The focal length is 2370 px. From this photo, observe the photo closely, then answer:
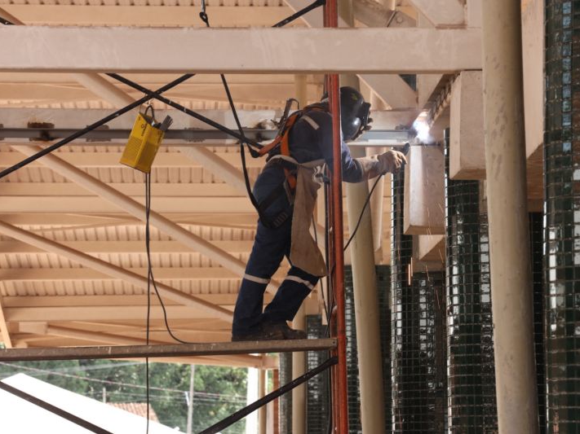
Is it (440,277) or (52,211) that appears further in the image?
(52,211)

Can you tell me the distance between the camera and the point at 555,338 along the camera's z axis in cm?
1132

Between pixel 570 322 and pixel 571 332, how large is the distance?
46 millimetres

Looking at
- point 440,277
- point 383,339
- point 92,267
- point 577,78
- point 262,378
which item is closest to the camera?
point 577,78

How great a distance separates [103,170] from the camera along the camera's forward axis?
44.2 m

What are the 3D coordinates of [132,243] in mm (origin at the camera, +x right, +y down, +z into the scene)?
(-3264, 558, 49093)

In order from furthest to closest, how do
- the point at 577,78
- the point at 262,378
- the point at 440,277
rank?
1. the point at 262,378
2. the point at 440,277
3. the point at 577,78

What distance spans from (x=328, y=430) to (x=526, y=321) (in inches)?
87.0

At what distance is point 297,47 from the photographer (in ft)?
48.7

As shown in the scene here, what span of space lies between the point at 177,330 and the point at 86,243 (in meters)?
8.25

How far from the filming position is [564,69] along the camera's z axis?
37.9 feet

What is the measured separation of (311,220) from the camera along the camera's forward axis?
51.0ft

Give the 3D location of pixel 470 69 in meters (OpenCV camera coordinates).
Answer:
(1.20, -0.99, 15.81)

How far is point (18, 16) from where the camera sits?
33.5 m

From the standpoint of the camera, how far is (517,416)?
1270 cm

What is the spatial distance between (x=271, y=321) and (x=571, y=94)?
422 centimetres

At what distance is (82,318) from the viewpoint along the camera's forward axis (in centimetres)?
5229

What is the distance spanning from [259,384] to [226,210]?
23596mm

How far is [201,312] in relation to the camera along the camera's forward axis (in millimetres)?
53979

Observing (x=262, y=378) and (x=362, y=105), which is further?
(x=262, y=378)

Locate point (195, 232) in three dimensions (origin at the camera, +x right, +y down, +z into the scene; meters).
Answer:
(-2.02, 0.33, 50.64)

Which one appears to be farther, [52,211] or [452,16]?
[52,211]

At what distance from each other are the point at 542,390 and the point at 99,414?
55.7ft
